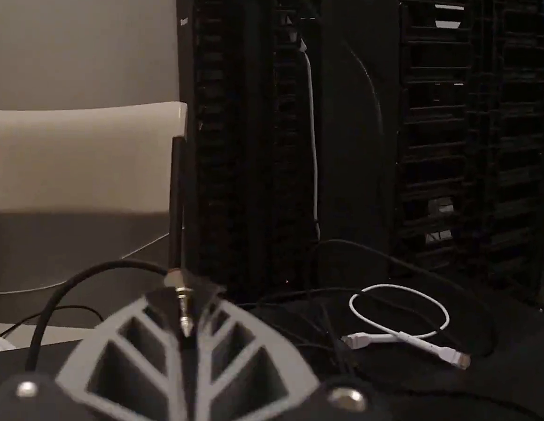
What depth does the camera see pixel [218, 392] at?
77 millimetres
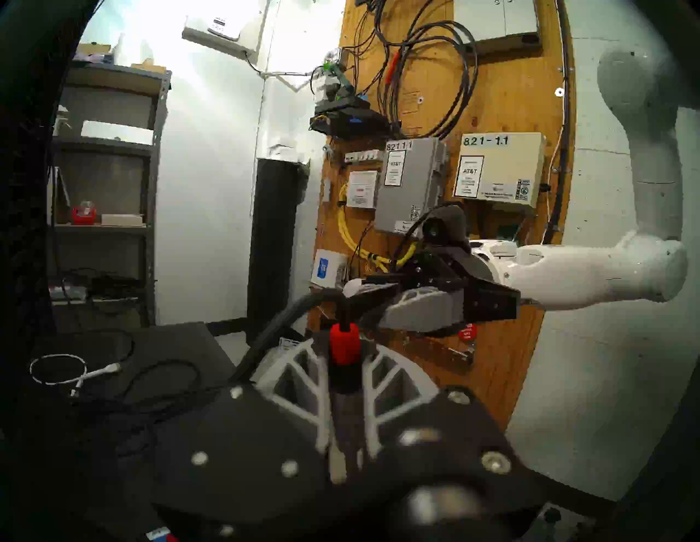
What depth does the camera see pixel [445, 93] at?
1007 millimetres
